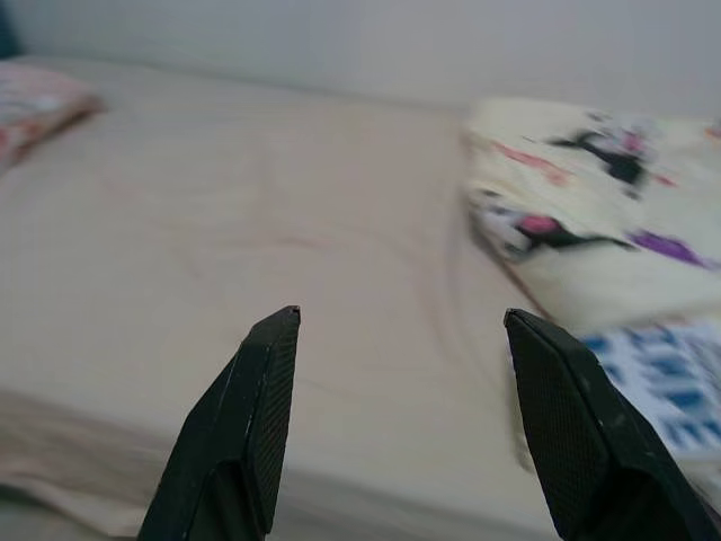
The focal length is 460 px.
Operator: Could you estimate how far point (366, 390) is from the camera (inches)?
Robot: It's roughly 18.5 in from the lens.
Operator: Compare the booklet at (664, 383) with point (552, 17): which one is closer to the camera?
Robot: the booklet at (664, 383)
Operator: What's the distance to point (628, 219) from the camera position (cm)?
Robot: About 64.2 cm.
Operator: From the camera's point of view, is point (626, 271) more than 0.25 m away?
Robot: Yes
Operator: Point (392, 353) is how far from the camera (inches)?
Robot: Around 19.9 in.
